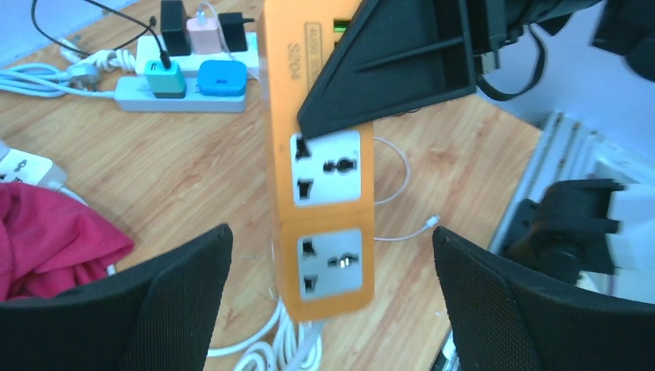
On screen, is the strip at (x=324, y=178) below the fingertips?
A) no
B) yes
A
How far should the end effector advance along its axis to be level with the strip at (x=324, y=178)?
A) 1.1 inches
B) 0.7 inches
A
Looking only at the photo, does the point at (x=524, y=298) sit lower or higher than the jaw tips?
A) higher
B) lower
B
